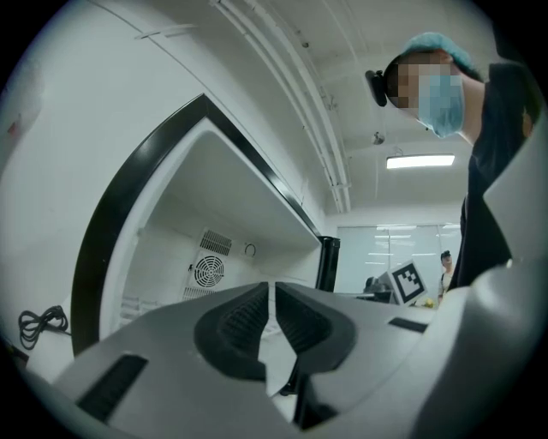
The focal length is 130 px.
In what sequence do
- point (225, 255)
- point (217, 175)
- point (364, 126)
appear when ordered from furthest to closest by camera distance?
point (364, 126) → point (225, 255) → point (217, 175)

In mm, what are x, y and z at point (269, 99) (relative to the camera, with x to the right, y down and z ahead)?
(-54, -1569, 1334)

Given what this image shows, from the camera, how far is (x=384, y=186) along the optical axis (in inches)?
98.28

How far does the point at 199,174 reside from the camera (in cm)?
15.7

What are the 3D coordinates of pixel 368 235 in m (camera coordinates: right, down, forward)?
(1.979, 0.343, 2.330)

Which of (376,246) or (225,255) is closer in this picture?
(225,255)

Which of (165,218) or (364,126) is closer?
(165,218)

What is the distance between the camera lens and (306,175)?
2104 mm

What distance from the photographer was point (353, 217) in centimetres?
266.1

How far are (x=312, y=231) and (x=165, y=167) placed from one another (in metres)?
0.29

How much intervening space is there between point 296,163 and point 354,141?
165.7 centimetres

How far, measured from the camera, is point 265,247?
0.45 m

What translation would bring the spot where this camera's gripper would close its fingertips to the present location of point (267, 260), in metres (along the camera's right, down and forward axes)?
(-0.027, 0.085, 0.311)

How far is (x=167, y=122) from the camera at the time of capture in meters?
0.07

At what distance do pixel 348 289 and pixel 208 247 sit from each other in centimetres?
270.9

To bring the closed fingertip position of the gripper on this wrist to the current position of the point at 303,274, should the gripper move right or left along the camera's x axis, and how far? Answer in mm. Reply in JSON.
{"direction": "right", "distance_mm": 75}

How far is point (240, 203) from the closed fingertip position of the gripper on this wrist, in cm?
15.1

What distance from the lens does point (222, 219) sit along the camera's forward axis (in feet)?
1.04

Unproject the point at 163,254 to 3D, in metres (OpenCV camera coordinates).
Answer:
(-0.228, 0.073, 0.215)

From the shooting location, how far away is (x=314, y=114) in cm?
126.4

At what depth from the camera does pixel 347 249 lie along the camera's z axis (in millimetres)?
2450

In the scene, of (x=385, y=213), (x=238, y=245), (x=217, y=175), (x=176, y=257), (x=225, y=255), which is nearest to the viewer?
(x=217, y=175)

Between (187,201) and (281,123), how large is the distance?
1838 mm

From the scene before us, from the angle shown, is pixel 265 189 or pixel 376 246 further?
pixel 376 246

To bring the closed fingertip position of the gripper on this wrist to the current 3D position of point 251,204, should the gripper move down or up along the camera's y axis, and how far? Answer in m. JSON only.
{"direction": "up", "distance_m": 0.078}

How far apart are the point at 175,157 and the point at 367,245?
300.3 cm

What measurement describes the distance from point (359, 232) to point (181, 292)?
3.02 m
